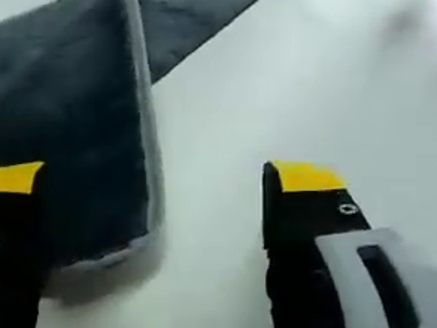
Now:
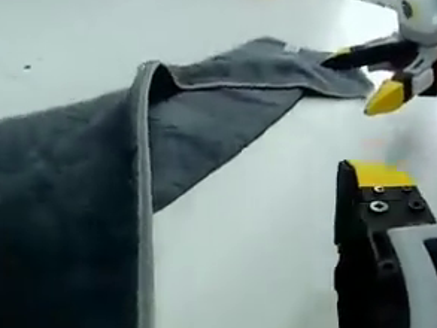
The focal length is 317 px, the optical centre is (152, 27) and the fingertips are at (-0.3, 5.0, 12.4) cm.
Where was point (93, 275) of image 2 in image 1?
[98, 151]
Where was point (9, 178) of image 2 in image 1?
[5, 73]
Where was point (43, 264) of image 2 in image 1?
[48, 148]
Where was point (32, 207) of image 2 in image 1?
[31, 95]
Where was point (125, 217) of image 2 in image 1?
[122, 86]
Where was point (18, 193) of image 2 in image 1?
[16, 84]
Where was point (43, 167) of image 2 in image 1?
[38, 55]
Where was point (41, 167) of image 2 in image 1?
[35, 56]
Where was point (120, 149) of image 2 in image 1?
[111, 25]
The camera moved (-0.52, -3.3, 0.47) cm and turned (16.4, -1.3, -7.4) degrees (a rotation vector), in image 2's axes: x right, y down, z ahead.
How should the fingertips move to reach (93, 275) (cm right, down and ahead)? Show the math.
Same point in image 1: (98, 151)
Lens distortion: too large to triangulate
Depth by eye ≈ 14.3 cm
Right of the camera ≈ -3.5 cm
Down from the camera ≈ 14.7 cm
From the fingertips = (right, down, depth) - fingertips = (-3.5, 14.7, 14.3) - (-0.3, 5.0, 12.4) = (-3.2, 9.7, 1.9) cm
Between the fingers? no
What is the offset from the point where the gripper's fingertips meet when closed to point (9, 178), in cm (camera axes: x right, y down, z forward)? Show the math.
Same point in image 1: (5, 73)
Lens distortion: too large to triangulate
Depth by eye ≈ 20.2 cm
Right of the camera ≈ -10.8 cm
Down from the camera ≈ 11.4 cm
From the fingertips = (right, down, depth) - fingertips = (-10.8, 11.4, 20.2) - (-0.3, 5.0, 12.4) = (-10.5, 6.4, 7.8) cm
Between the fingers? no
